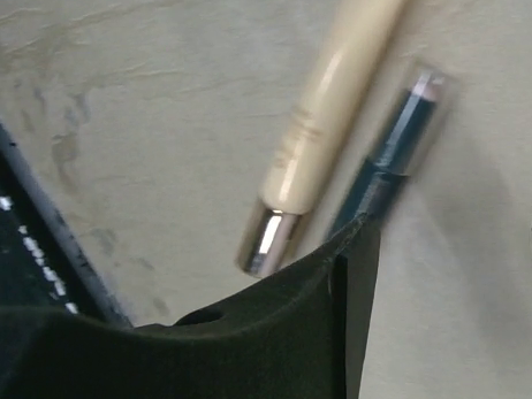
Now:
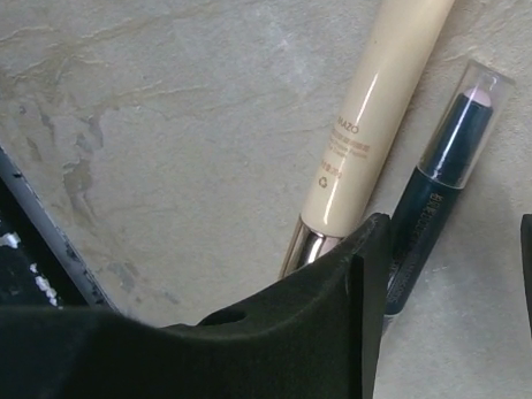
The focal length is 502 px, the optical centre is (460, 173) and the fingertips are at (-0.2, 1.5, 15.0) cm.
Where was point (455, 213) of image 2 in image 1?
[403, 197]
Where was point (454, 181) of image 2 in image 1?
[401, 168]
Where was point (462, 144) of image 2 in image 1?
[409, 135]
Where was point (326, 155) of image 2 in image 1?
[283, 140]
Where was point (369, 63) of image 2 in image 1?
[325, 57]
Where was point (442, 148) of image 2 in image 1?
[390, 139]
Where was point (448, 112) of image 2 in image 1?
[394, 106]
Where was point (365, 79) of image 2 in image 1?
[321, 72]
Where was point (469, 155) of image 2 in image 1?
[413, 146]
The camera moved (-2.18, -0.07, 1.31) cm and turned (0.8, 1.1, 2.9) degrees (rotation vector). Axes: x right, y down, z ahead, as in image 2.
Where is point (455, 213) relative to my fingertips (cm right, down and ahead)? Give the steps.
Same point in image 1: (403, 197)
Lens distortion: small
Without the rotation = (403, 197) rotated by (-0.8, -1.1, -2.9) degrees = (395, 207)
Parallax in x = 395 - 455 = -60 px
Pixels from centre = 395 - 460 = -65 px
Depth = (focal length * move right - pixels from centre * move ahead) / parallax = (502 * (-2.18) - (-65) * 1.31) / (-60) = (-1094.36 - (-85.15)) / (-60) = -1009.21 / (-60) = 16.8 cm
Right of the camera = (x - centre x) * depth / focal length = (455 - 460) * 16.8 / 502 = -0.2 cm
Down from the camera = (y - centre y) * depth / focal length = (213 - 173) * 16.8 / 502 = 1.3 cm
Offset = (right, down, depth) - fingertips = (-0.2, 1.3, 16.8) - (-0.2, 1.5, 15.0) = (0.0, -0.2, 1.8) cm
Would the fingertips close on that exact spot? maybe
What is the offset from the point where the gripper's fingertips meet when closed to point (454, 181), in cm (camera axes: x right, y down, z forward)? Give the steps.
Same point in image 1: (401, 168)
Lens distortion: small
Without the rotation = (401, 168) rotated by (-0.8, -1.1, -2.9) degrees = (391, 178)
Parallax in x = 391 - 454 = -63 px
Pixels from centre = 391 - 460 = -69 px
Depth = (focal length * move right - pixels from centre * move ahead) / parallax = (502 * (-2.18) - (-69) * 1.31) / (-63) = (-1094.36 - (-90.39)) / (-63) = -1003.97 / (-63) = 15.9 cm
Right of the camera = (x - centre x) * depth / focal length = (454 - 460) * 15.9 / 502 = -0.2 cm
Down from the camera = (y - centre y) * depth / focal length = (181 - 173) * 15.9 / 502 = 0.3 cm
Offset = (right, down, depth) - fingertips = (-0.2, 0.3, 15.9) - (-0.2, 1.5, 15.0) = (0.0, -1.2, 0.9) cm
Would the fingertips close on that exact spot? no
